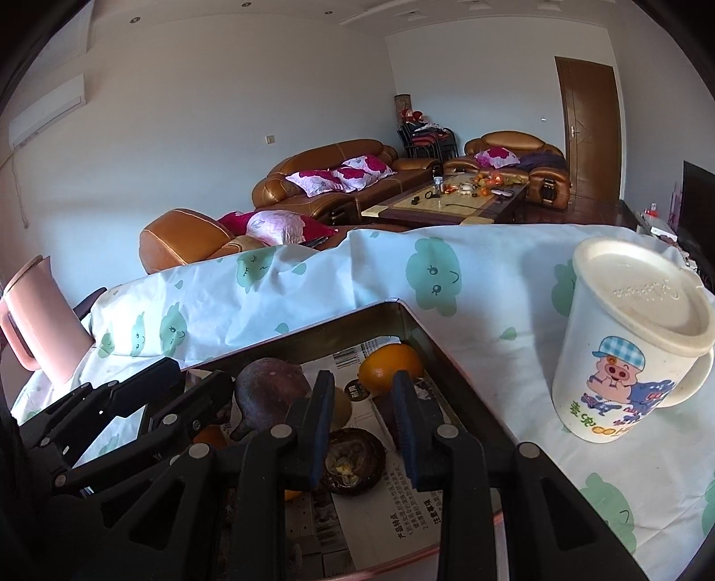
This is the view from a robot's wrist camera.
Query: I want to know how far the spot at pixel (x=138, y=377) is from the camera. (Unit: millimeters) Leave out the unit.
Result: 117
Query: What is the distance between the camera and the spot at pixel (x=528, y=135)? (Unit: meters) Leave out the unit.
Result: 2.570
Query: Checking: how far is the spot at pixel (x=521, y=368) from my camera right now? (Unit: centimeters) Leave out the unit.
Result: 16.8
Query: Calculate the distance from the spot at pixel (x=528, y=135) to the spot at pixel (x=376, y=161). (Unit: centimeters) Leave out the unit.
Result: 213.0
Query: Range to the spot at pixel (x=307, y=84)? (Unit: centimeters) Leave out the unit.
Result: 236.5
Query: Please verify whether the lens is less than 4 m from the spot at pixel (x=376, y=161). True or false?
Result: true
